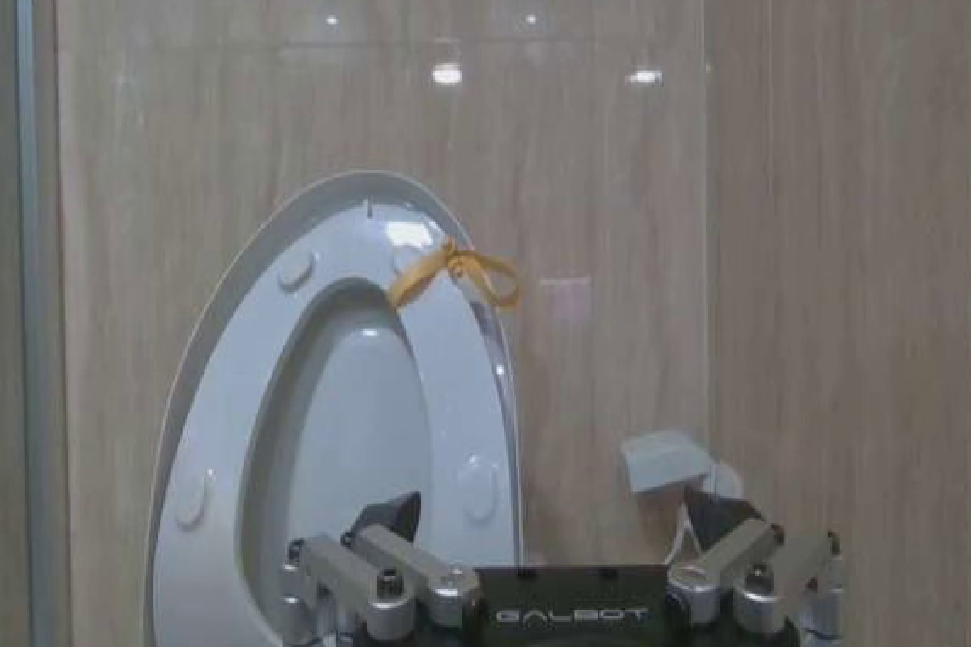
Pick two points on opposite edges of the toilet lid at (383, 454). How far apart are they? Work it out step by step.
Actual span ≈ 39.0 cm
Opposite edges: (158, 454), (516, 454)
Span in pixels = 516 - 158 = 358 px
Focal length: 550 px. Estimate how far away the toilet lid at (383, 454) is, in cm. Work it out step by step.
Depth = focal length × actual span / span in pixels = 550 × 39.0 / 358 = 59.9 cm
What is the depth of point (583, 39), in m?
0.91
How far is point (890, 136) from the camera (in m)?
0.43
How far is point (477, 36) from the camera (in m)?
0.91
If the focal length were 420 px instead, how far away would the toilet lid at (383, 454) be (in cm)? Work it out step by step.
Depth = focal length × actual span / span in pixels = 420 × 39.0 / 358 = 45.8 cm
